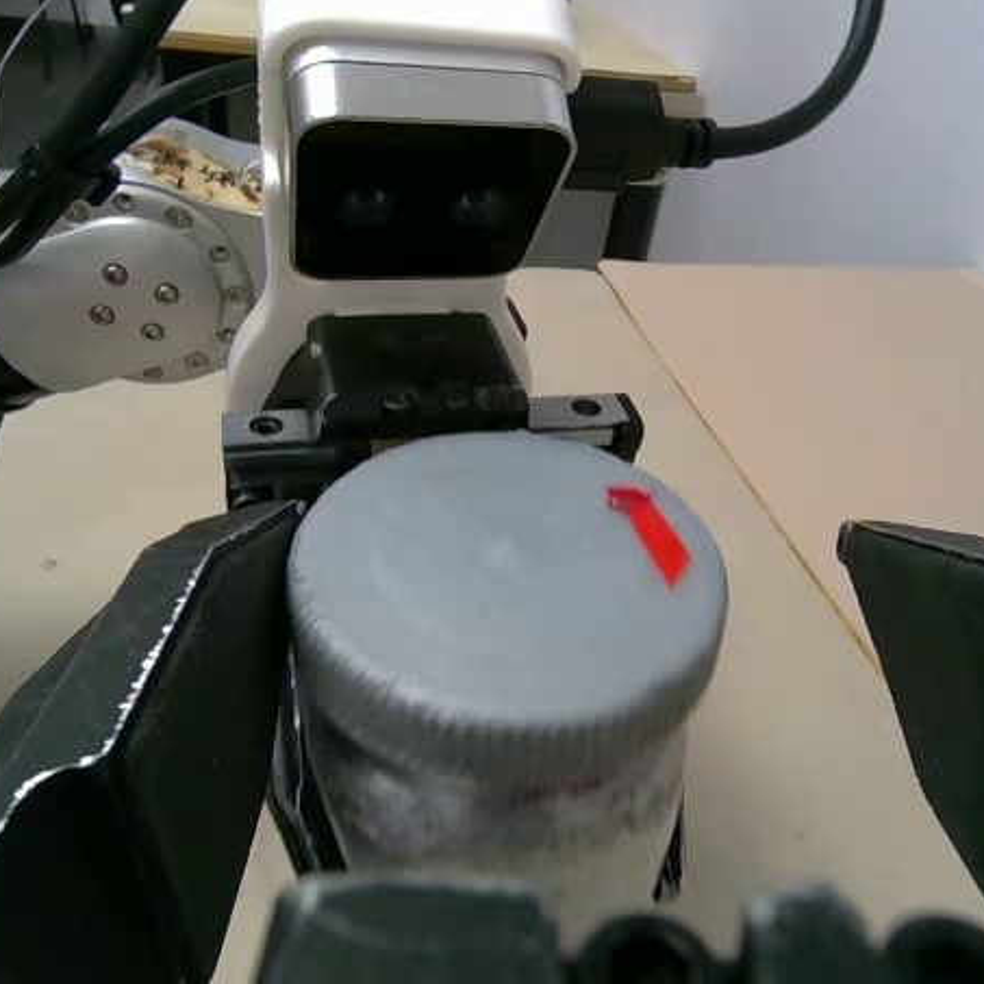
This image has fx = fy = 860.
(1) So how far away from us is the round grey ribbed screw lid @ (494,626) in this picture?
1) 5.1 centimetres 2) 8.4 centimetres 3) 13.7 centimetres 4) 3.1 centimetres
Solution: 2
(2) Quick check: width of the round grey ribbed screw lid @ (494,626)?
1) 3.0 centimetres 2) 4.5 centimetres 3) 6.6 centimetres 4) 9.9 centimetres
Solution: 2
